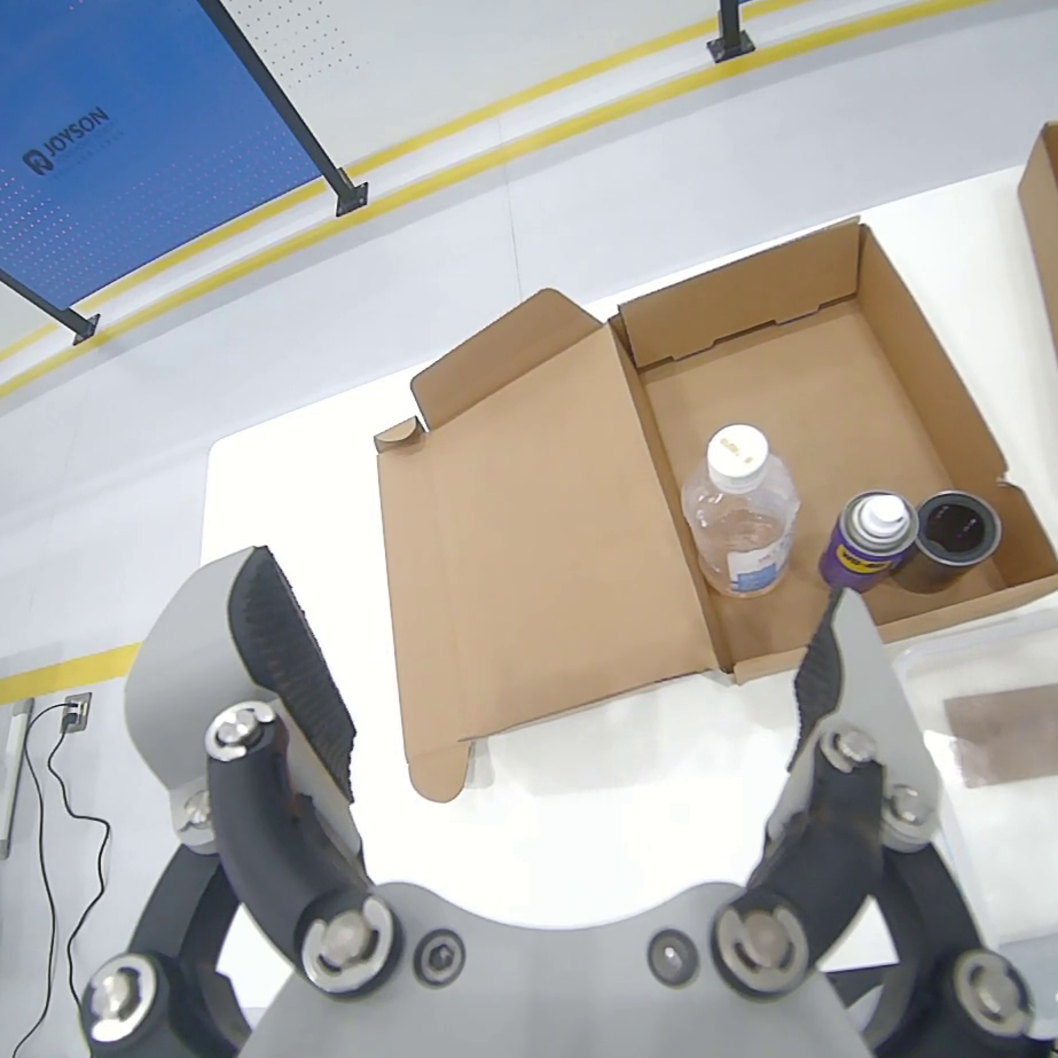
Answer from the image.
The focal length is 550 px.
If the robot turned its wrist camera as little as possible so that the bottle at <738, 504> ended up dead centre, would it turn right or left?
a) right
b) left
a) right

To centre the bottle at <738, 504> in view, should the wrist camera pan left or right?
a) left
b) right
b) right

